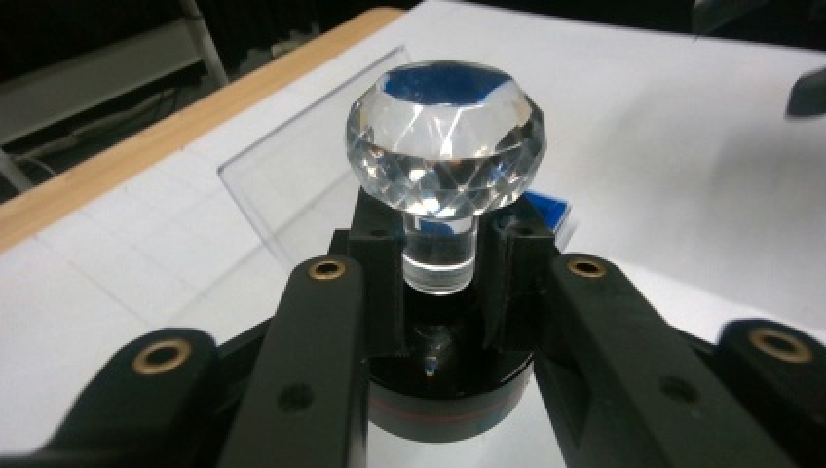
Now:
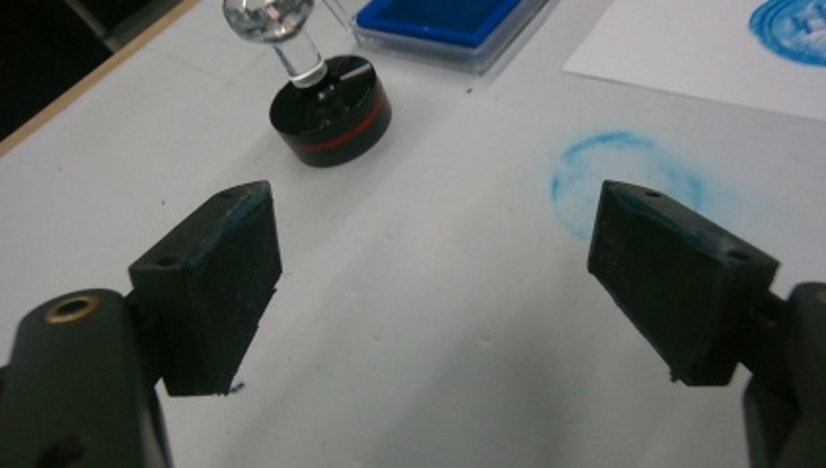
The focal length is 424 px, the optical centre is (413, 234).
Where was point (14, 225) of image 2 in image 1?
out of view
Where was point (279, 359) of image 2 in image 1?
out of view
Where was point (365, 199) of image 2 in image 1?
out of view
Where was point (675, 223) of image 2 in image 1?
on the gripper
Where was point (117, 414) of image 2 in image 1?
on the gripper
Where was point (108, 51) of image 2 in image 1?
out of view
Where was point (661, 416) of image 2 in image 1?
out of view
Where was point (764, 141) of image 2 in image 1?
out of view
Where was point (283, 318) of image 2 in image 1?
out of view
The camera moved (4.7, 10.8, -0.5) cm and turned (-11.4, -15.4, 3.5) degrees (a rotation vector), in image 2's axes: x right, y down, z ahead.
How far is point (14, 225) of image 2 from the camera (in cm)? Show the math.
In image 1: out of view, so can't triangulate
Depth ≈ 25.6 cm
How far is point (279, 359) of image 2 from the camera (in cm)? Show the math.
In image 1: out of view, so can't triangulate
Depth ≈ 14.8 cm
